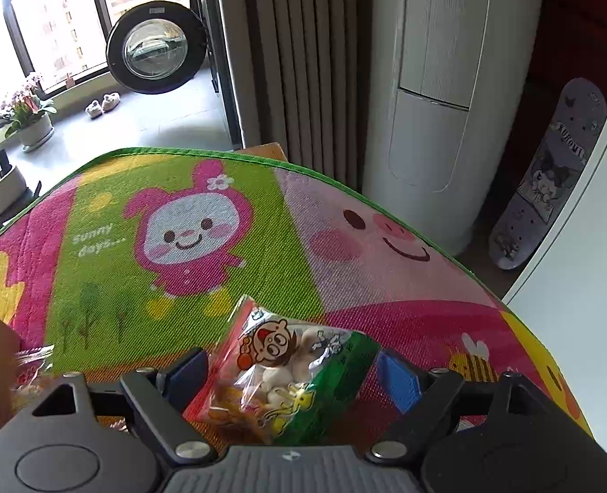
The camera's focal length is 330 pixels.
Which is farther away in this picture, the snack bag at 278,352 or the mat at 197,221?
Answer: the mat
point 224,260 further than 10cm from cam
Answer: yep
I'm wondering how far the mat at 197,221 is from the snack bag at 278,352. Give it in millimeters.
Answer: 141mm
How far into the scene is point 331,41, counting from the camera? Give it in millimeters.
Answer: 641mm
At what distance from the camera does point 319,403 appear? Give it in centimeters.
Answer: 11.3cm
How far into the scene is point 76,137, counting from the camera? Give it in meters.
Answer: 1.610m
